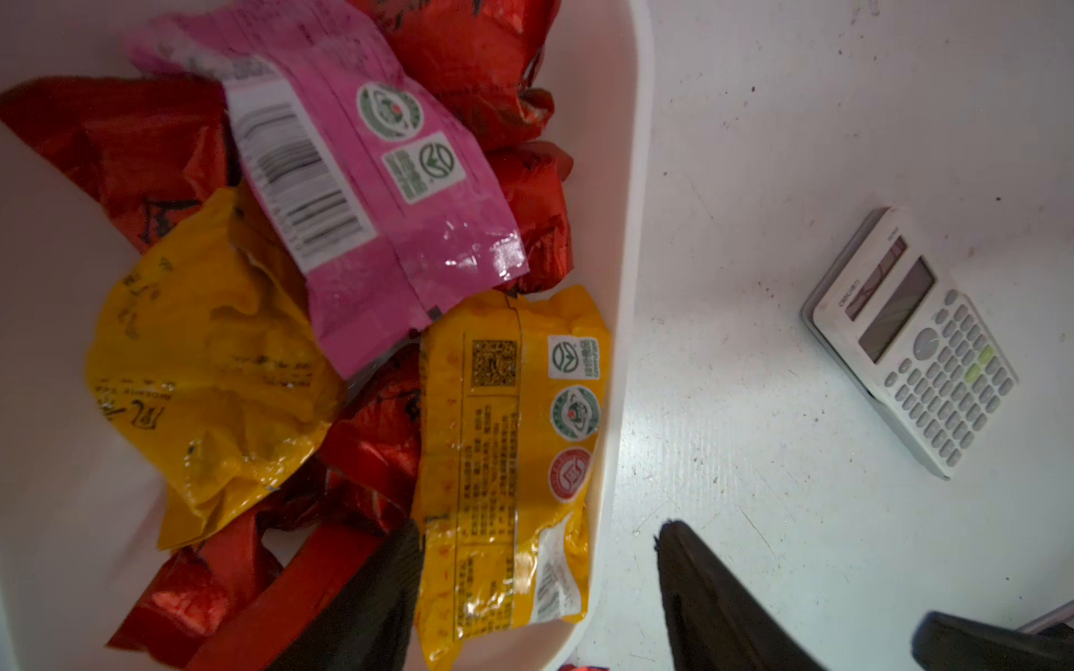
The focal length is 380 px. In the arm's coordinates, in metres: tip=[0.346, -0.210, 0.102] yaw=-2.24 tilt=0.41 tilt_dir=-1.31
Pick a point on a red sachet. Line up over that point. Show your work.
Red sachet: pixel (132, 136)
Where the gripper would land: (530, 520)
Gap right in the image ≈ -0.099 m
Gap up in the image ≈ 0.098 m
Image right, in the arm's axes = (cos(yaw), sin(yaw)) = (cos(-2.24), sin(-2.24)) = (-0.620, -0.784)
Image up, in the arm's axes = (-sin(yaw), cos(yaw)) = (0.784, -0.620)
Move = gap right × image right + gap up × image up = -0.099 × (-0.620, -0.784) + 0.098 × (0.784, -0.620) = (0.138, 0.017) m
Target = tip + move = (0.346, -0.210) + (0.138, 0.017) = (0.484, -0.193) m
Distance to move = √(0.138² + 0.017²) = 0.139 m
Lined up before moving (within 0.02 m)? 0.139 ≥ 0.02, so no
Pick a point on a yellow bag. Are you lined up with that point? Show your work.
Yellow bag: pixel (516, 369)
Where the gripper would land: (530, 520)
Gap right in the image ≈ -0.002 m
Gap up in the image ≈ 0.039 m
Image right, in the arm's axes = (cos(yaw), sin(yaw)) = (cos(-2.24), sin(-2.24)) = (-0.620, -0.784)
Image up, in the arm's axes = (-sin(yaw), cos(yaw)) = (0.784, -0.620)
Move = gap right × image right + gap up × image up = -0.002 × (-0.620, -0.784) + 0.039 × (0.784, -0.620) = (0.032, -0.023) m
Target = tip + move = (0.346, -0.210) + (0.032, -0.023) = (0.378, -0.233) m
Distance to move = √(0.032² + (-0.023)²) = 0.039 m
Lined up (within 0.02 m)? 0.039 ≥ 0.02, so no
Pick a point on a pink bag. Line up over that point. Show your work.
Pink bag: pixel (371, 175)
Where the gripper would land: (530, 520)
Gap right in the image ≈ -0.035 m
Gap up in the image ≈ 0.082 m
Image right, in the arm's axes = (cos(yaw), sin(yaw)) = (cos(-2.24), sin(-2.24)) = (-0.620, -0.784)
Image up, in the arm's axes = (-sin(yaw), cos(yaw)) = (0.784, -0.620)
Move = gap right × image right + gap up × image up = -0.035 × (-0.620, -0.784) + 0.082 × (0.784, -0.620) = (0.086, -0.023) m
Target = tip + move = (0.346, -0.210) + (0.086, -0.023) = (0.432, -0.233) m
Distance to move = √(0.086² + (-0.023)²) = 0.089 m
Lined up before moving (within 0.02 m)? 0.089 ≥ 0.02, so no
